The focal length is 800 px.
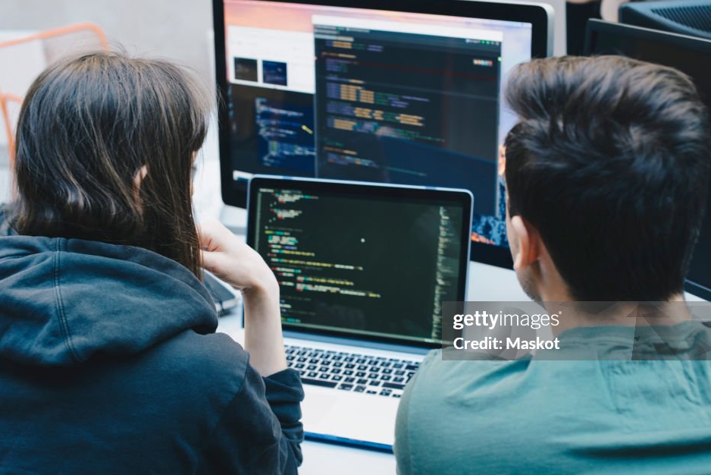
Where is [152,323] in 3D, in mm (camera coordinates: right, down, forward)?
(-193, 82, 759)

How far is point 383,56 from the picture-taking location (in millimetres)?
1315

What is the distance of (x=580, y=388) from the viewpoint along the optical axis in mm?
659

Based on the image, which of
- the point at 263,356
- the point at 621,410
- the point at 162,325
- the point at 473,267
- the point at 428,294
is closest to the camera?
the point at 621,410

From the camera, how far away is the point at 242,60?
1.44m

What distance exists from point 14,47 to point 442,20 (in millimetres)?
2274

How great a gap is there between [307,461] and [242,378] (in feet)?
0.92

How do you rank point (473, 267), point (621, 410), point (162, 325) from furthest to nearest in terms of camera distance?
point (473, 267), point (162, 325), point (621, 410)

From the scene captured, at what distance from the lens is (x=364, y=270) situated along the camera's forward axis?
4.13 ft

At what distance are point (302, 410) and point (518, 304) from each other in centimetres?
44

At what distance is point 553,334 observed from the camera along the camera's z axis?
78cm

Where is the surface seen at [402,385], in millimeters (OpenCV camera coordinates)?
(68, 214, 1152)

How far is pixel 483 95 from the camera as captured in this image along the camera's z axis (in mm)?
1256

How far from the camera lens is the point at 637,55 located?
1.21 meters

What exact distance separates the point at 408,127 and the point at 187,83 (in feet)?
1.70

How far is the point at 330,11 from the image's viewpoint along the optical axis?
4.37 feet

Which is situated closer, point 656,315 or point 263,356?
point 656,315

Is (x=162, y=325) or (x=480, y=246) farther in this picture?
(x=480, y=246)

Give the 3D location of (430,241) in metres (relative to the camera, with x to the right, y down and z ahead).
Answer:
(0.12, 0.01, 1.23)

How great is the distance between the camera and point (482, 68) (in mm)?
1243

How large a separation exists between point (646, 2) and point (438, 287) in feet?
2.24

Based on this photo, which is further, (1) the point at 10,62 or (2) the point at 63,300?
(1) the point at 10,62

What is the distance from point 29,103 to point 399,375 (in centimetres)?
63
